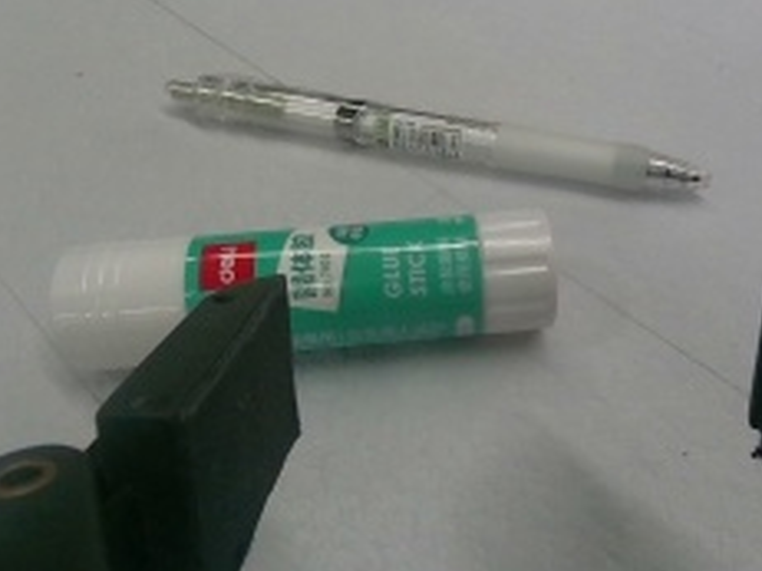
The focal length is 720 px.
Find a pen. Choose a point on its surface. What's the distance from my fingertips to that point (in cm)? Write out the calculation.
Where the fingertips would meet: pixel (517, 324), depth ≈ 11.2 cm
Pen: pixel (437, 136), depth ≈ 18.6 cm
Forward = object depth − fingertip depth = 18.6 − 11.2 = 7.4 cm
Right of the fingertips ≈ -1.5 cm
Down from the fingertips ≈ -4.4 cm
Distance = √(forward² + right² + down²) = √(7.4² + (-1.5)² + (-4.4)²) = 8.7 cm
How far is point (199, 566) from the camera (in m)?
0.067
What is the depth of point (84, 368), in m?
0.142
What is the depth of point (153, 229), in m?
0.178
